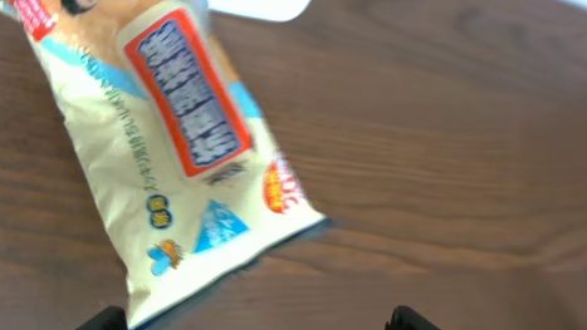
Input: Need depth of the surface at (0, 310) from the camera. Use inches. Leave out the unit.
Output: 7.8
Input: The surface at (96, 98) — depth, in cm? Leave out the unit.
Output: 22.2
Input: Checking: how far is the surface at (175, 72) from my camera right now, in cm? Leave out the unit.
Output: 21.8
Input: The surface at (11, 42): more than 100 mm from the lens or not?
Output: yes
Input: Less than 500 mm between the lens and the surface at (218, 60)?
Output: yes
